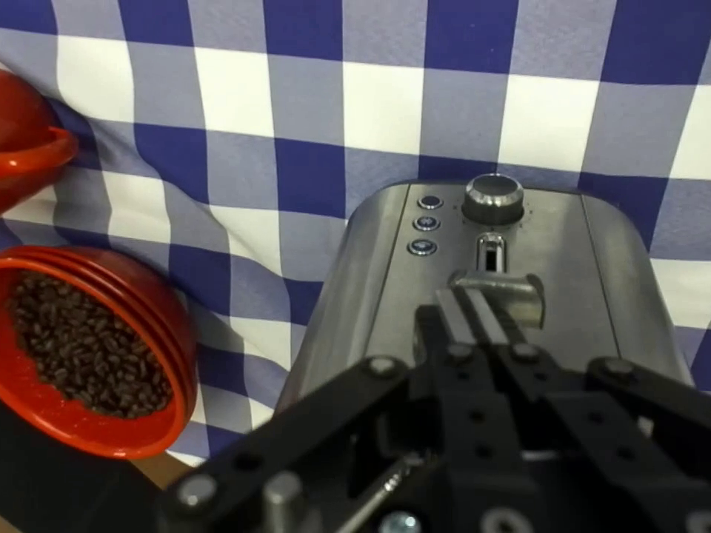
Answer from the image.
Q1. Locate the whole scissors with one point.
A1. whole scissors not visible

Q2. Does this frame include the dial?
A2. yes

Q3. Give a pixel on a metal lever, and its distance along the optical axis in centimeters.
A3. column 523, row 296, 17.9 centimetres

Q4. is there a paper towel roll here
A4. no

